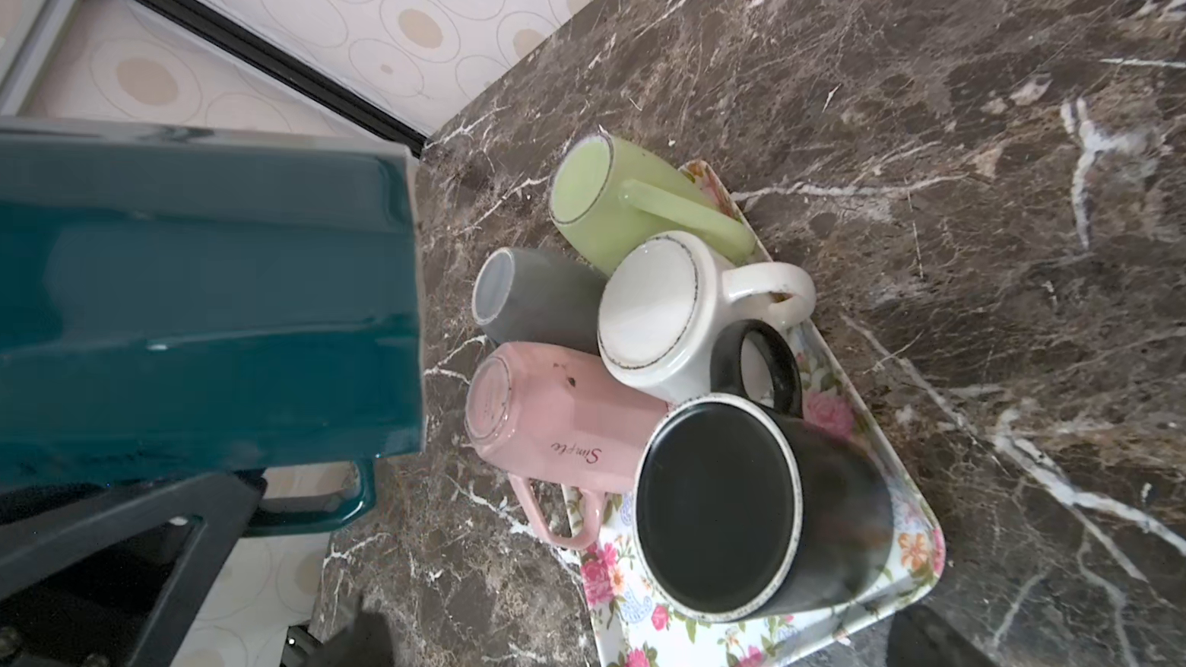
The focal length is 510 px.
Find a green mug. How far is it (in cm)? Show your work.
Position in the image: (623, 198)
Endpoints: (610, 273), (681, 172)
Size in the image = √((681 - 610)² + (273 - 172)²) = 123 px
Actual size ≈ 7.1 cm
Distance = focal length × actual size / size in the image = 510 × 7.1 / 123 = 29.4 cm
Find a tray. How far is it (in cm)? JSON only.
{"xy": [673, 660], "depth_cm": 29.8}
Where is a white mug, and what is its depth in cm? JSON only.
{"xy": [678, 293], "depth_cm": 25.5}
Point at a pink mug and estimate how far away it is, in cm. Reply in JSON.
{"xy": [556, 422], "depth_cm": 28.3}
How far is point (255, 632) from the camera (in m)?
0.672
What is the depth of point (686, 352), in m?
0.248
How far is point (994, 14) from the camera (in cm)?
27.1
